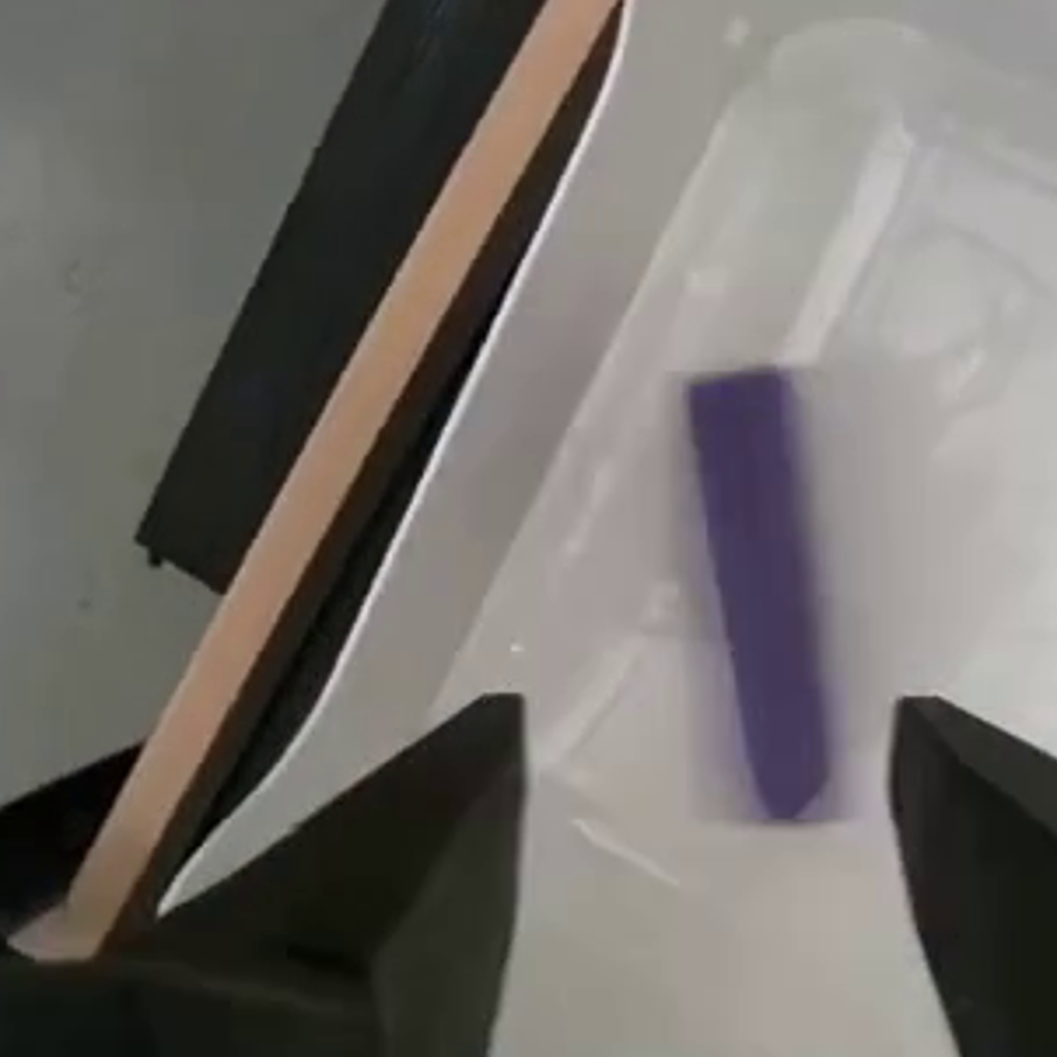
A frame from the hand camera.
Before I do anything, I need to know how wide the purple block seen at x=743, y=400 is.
18 millimetres.
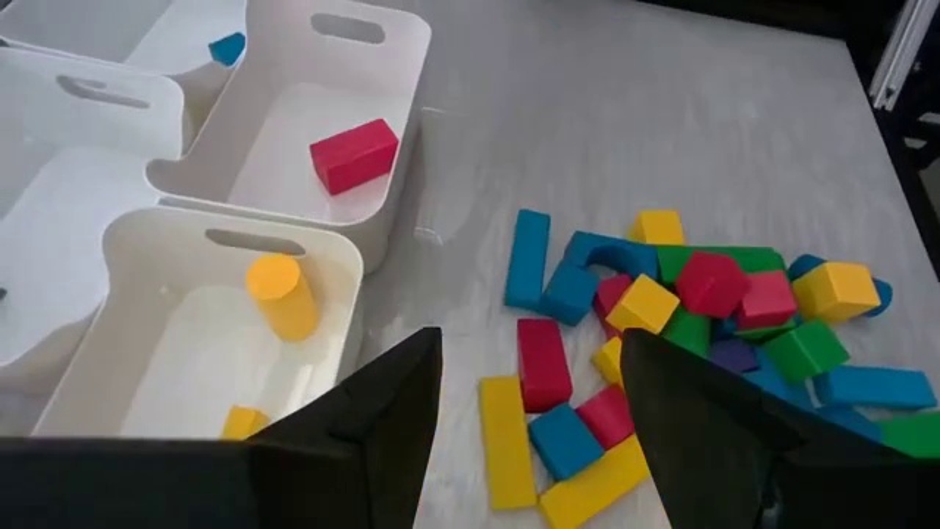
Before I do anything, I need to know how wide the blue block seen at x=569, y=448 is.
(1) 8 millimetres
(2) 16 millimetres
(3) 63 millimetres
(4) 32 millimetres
(4)
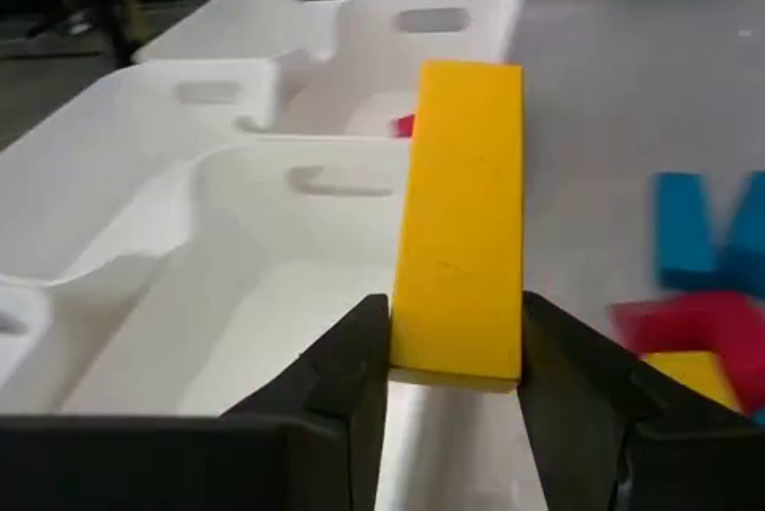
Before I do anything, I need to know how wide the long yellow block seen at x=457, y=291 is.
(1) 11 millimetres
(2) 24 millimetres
(2)
